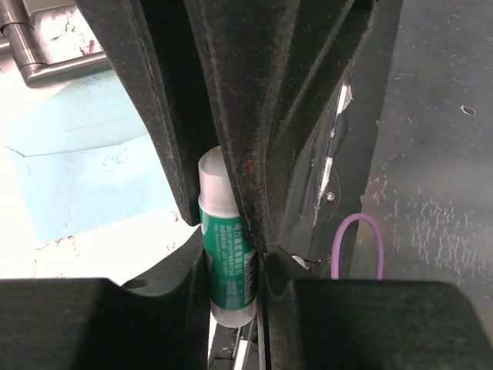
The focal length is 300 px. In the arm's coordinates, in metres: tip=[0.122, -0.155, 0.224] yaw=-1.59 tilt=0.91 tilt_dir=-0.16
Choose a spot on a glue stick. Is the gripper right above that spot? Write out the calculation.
Glue stick: at (232, 258)
Where the gripper would land: (211, 208)
Error right in the image ≈ -0.008 m, after correcting for the viewing angle (in raw pixels, the point is right of the landing spot)
Error up in the image ≈ -0.005 m
Image right, in the arm's axes = (cos(yaw), sin(yaw)) = (cos(-1.59), sin(-1.59)) = (-0.019, -1.000)
Image up, in the arm's axes = (-sin(yaw), cos(yaw)) = (1.000, -0.019)
Move = error right × image right + error up × image up = -0.008 × (-0.019, -1.000) + (-0.005) × (1.000, -0.019) = (-0.005, 0.008) m
Target = tip + move = (0.122, -0.155) + (-0.005, 0.008) = (0.117, -0.147) m
Length of the move = √((-0.005)² + 0.008²) = 0.009 m
Lined up (within 0.02 m)? 0.009 < 0.02, so yes
